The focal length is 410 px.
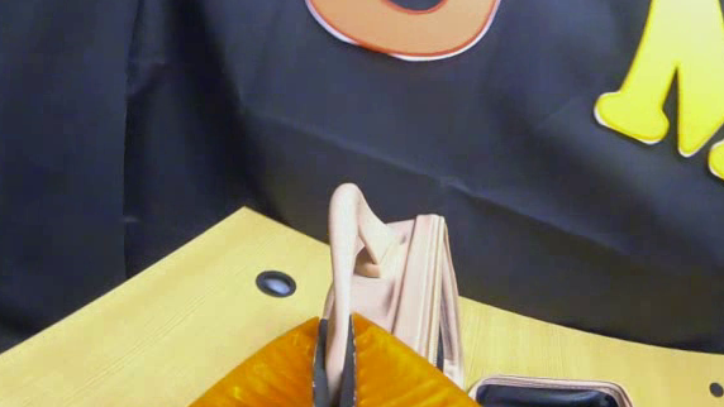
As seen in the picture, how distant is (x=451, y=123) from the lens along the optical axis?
0.47 m

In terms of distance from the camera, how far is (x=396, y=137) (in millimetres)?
496

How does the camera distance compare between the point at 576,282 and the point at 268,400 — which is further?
the point at 576,282

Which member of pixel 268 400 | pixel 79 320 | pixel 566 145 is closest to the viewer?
pixel 268 400

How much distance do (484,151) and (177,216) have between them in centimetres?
50.8

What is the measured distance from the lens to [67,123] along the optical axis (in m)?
0.46

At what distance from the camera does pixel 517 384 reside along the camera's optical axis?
36.0 centimetres

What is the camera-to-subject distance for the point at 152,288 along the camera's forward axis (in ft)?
1.26

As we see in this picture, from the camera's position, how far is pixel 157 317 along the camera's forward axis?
1.155 ft

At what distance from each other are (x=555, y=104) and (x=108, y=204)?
675 millimetres

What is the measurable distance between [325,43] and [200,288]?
0.37 metres

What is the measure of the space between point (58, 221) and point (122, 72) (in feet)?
0.95

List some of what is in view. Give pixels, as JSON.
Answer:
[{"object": "suitcase lid", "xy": [422, 279]}]

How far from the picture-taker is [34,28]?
0.36 m

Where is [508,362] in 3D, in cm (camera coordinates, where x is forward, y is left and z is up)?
(45.9, -18.7, -23.8)

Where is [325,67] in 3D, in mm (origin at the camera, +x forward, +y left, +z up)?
(484, 46, 197)

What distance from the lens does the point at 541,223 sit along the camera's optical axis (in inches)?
19.16

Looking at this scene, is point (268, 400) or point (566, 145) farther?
point (566, 145)
